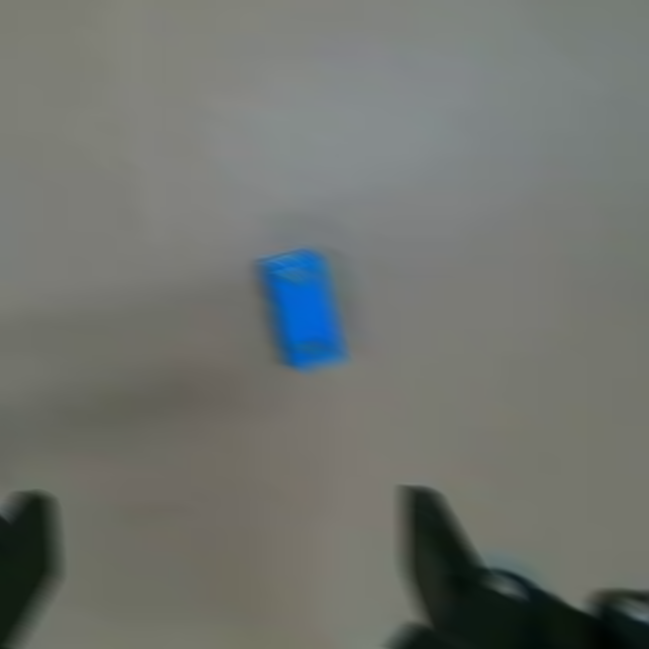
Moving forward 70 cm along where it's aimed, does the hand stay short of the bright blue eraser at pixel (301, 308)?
no
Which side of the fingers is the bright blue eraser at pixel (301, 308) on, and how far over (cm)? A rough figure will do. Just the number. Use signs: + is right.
4
